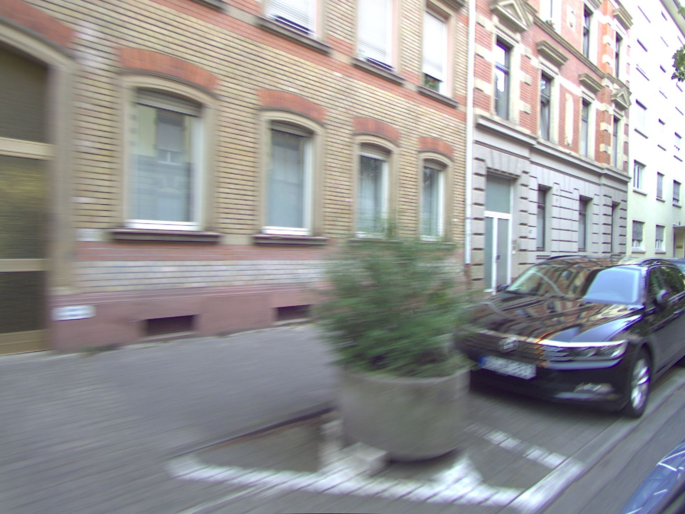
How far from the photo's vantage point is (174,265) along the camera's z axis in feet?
19.4

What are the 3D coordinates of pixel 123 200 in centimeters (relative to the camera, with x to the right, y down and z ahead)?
(-285, -71, 544)

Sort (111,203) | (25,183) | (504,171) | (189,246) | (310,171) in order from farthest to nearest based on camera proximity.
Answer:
(504,171), (310,171), (189,246), (111,203), (25,183)

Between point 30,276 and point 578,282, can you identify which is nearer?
point 30,276

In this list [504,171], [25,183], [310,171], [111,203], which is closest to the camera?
[25,183]

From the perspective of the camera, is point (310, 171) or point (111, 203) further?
point (310, 171)

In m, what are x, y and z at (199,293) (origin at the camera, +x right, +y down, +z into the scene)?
(-2.06, 0.50, 6.05)

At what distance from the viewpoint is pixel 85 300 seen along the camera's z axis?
16.7 feet

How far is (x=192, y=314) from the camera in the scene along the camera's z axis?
6130 millimetres

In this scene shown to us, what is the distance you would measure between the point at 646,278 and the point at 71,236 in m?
6.68

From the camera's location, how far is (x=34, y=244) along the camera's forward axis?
4.96 meters

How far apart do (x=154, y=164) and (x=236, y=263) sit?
1863 millimetres

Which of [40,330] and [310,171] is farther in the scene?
[310,171]

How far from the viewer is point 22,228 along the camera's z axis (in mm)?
4878

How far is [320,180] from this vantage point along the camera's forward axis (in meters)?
7.64

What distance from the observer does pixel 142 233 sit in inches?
217

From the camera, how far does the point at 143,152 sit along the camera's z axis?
6.14m

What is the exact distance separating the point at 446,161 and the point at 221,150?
5943 mm

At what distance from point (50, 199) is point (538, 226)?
12509 millimetres

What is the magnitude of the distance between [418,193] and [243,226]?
14.5 ft

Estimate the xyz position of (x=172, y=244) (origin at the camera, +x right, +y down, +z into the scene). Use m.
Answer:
(-2.39, -0.16, 5.89)

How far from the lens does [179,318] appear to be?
6015 mm

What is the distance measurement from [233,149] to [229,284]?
1982 millimetres
